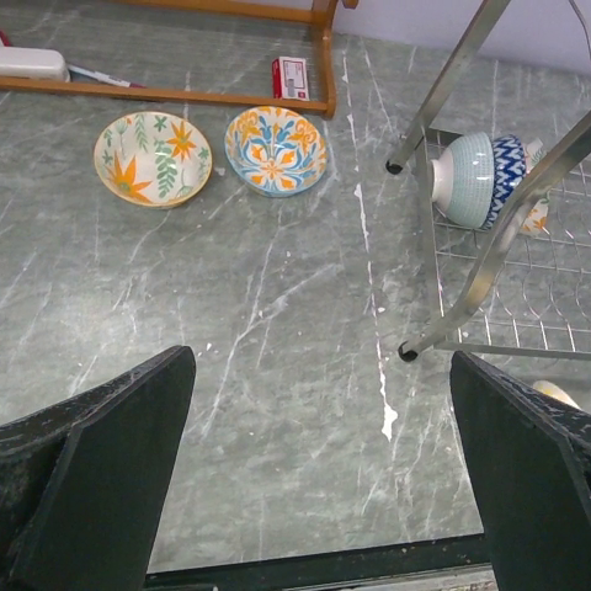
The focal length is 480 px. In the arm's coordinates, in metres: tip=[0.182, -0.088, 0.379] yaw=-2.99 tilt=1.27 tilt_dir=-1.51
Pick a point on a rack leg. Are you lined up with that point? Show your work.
Rack leg: pixel (486, 21)
Where the gripper would land if it went straight down: (230, 452)
Offset right in the picture ≈ 0.184 m
Offset up in the picture ≈ 0.367 m
Picture right, in the arm's axes = (cos(yaw), sin(yaw)) = (cos(-2.99), sin(-2.99)) = (-0.989, -0.151)
Picture up, in the arm's axes = (-sin(yaw), cos(yaw)) = (0.151, -0.989)
Move = offset right * picture right + offset up * picture up = 0.184 * (-0.989, -0.151) + 0.367 * (0.151, -0.989) = (-0.127, -0.391) m
Goal = tip + move = (0.182, -0.088) + (-0.127, -0.391) = (0.055, -0.479) m
Distance to move = sqrt((-0.127)^2 + (-0.391)^2) = 0.411 m
Lined up (within 0.02 m)? 0.411 >= 0.02, so no
